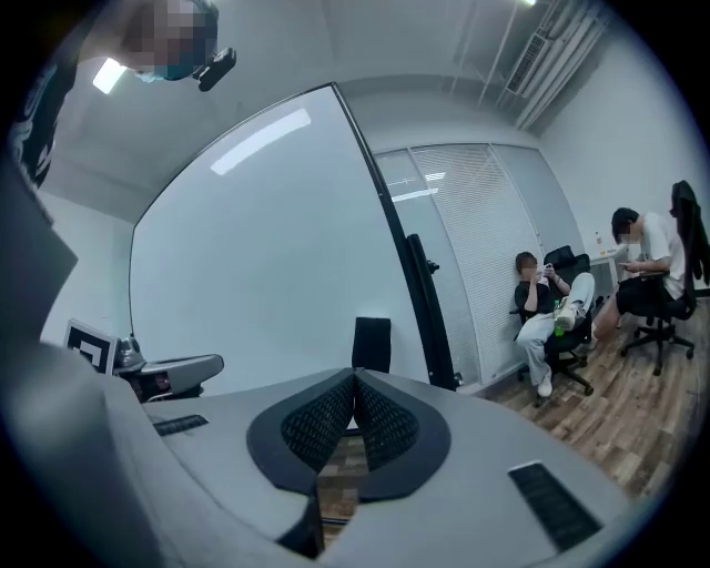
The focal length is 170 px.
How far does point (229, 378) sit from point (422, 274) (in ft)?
1.497

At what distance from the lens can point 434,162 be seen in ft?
4.555

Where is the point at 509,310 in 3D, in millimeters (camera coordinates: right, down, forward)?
(1386, 246, 1188)

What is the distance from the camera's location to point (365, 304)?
0.270 metres

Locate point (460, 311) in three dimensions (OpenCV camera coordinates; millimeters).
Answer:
(863, 234, 1238)

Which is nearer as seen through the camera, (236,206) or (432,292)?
(432,292)

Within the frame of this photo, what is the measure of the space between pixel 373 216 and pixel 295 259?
157 millimetres

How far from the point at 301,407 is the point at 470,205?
6.082 ft

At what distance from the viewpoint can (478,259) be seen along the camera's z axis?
4.157 ft

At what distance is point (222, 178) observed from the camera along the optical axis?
34.4 cm

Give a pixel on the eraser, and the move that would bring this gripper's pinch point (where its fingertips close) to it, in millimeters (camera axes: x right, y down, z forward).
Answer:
[372, 343], offset (31, 36, 131)

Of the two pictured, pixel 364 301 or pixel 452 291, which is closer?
pixel 364 301

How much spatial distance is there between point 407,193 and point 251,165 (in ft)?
4.491

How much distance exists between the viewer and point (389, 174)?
1403 millimetres

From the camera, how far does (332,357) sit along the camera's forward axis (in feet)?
0.888

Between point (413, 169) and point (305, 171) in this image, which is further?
point (413, 169)

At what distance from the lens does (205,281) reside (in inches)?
12.68

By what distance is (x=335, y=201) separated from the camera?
290 millimetres
